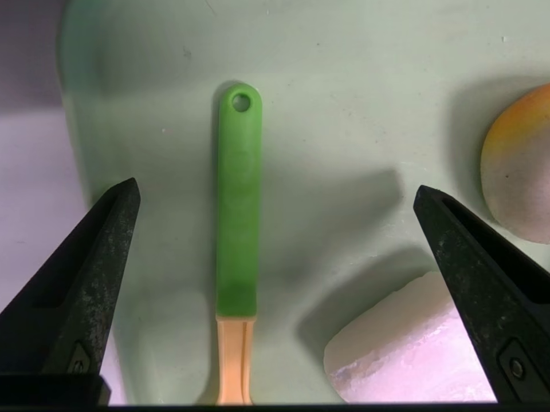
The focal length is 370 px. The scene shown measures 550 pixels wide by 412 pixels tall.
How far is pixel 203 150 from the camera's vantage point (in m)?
0.13

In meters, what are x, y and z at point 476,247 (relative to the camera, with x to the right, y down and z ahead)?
(0.049, 0.010, 0.093)

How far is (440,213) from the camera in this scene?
0.11 metres

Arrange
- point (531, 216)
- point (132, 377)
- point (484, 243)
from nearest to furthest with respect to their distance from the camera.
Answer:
point (484, 243), point (531, 216), point (132, 377)

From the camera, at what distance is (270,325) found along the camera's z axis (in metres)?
0.14

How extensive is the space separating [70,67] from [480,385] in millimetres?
176

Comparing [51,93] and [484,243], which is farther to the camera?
[51,93]

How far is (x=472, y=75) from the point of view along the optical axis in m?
0.14

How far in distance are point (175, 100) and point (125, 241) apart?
0.05 m

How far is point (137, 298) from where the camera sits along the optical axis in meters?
0.14

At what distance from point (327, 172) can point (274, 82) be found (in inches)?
1.46

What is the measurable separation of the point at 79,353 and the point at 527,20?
174mm

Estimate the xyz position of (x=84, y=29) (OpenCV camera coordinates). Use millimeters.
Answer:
(-64, -59, 119)

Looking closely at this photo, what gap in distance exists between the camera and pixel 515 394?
80 millimetres

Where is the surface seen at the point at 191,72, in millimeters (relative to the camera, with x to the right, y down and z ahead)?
(-29, -46, 126)

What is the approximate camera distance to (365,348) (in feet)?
0.41

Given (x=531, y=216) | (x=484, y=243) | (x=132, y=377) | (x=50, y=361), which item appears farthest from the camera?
(x=132, y=377)

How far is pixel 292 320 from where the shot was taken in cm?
14.5

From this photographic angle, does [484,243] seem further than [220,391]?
No

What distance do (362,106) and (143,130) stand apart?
3.09 inches

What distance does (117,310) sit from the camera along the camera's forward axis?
136mm

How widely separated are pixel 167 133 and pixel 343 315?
0.315ft
